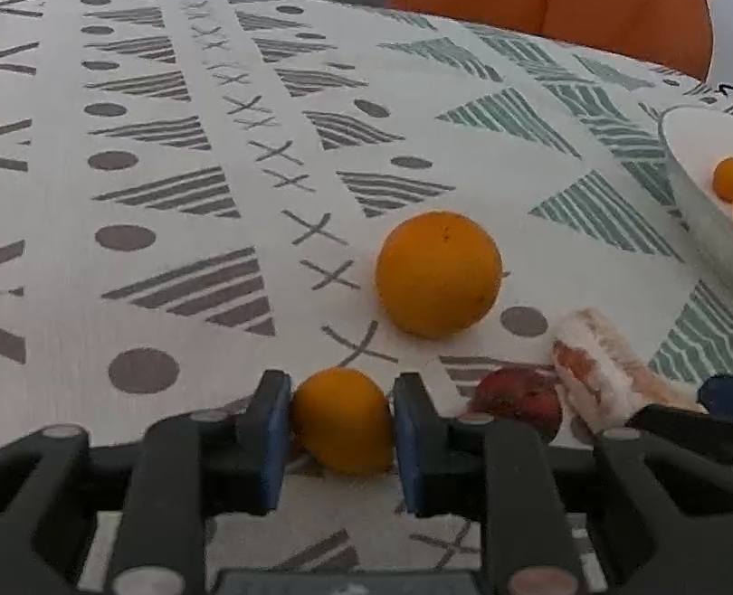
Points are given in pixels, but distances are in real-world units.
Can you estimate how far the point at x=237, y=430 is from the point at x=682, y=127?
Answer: about 0.313 metres
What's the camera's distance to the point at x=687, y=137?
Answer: about 0.329 metres
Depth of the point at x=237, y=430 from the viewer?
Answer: about 0.109 metres
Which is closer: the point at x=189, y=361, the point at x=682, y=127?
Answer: the point at x=189, y=361
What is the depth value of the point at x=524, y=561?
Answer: about 0.067 metres
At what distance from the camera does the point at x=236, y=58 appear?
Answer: about 0.324 metres
